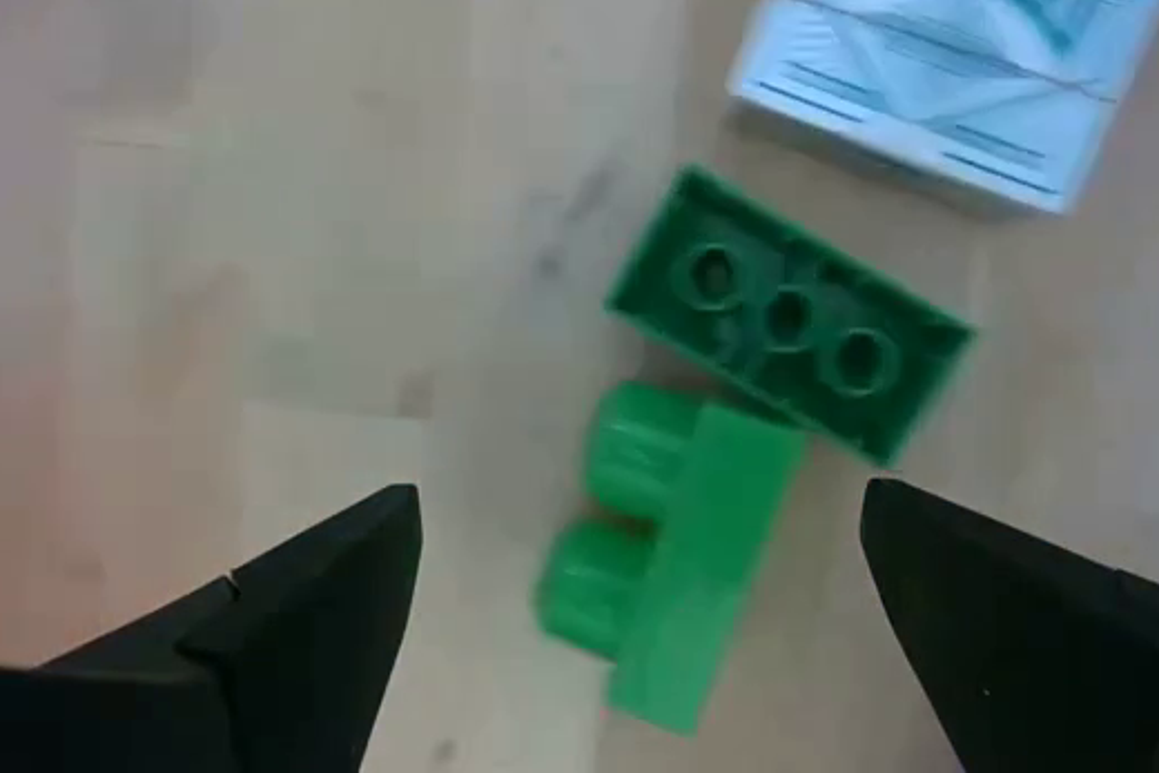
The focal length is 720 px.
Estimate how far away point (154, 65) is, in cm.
16.3
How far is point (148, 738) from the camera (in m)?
0.050
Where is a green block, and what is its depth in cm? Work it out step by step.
Pixel: (774, 308)
Edge pixels: (646, 236), (930, 400)
Apparent span = sqrt((930 - 646)**2 + (400 - 236)**2) = 328 px
Actual span ~ 6.2 cm
Depth = focal length * actual span / apparent span = 720 * 6.2 / 328 = 13.6 cm
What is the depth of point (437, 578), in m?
0.173
